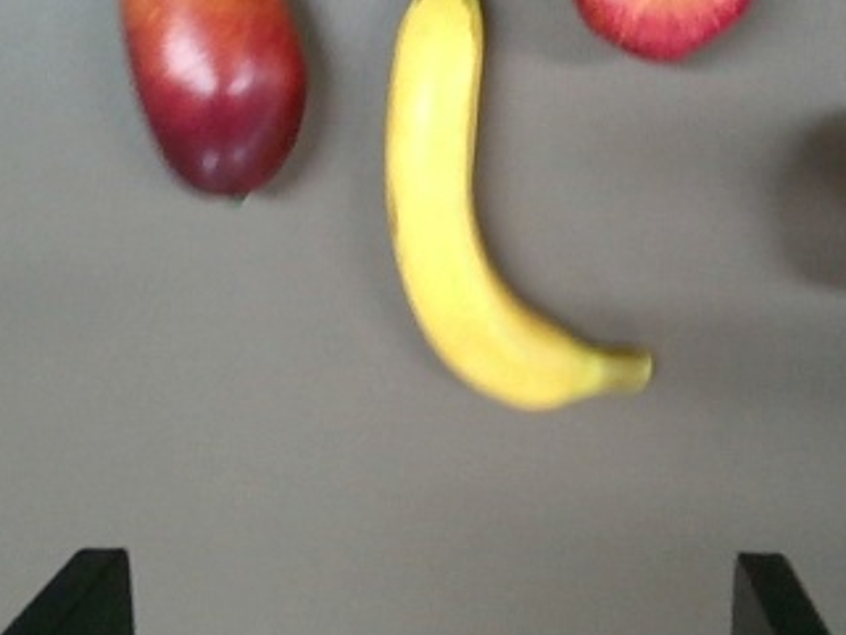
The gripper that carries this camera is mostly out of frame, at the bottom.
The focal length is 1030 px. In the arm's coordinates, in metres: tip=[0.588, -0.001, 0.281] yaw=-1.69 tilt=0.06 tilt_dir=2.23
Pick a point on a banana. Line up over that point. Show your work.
Banana: pixel (515, 354)
Going straight down, the gripper lands at: (497, 294)
Gap right in the image ~ 0.007 m
Gap up in the image ~ -0.025 m
Image right, in the arm's axes = (cos(yaw), sin(yaw)) = (cos(-1.69), sin(-1.69)) = (-0.119, -0.993)
Image up, in the arm's axes = (-sin(yaw), cos(yaw)) = (0.993, -0.119)
Move = gap right * image right + gap up * image up = 0.007 * (-0.119, -0.993) + (-0.025) * (0.993, -0.119) = (-0.026, -0.004) m
Target = tip + move = (0.588, -0.001) + (-0.026, -0.004) = (0.562, -0.005) m
Distance to move = sqrt((-0.026)**2 + (-0.004)**2) = 0.026 m
Lined up before moving (within 0.02 m)? 0.026 >= 0.02, so no
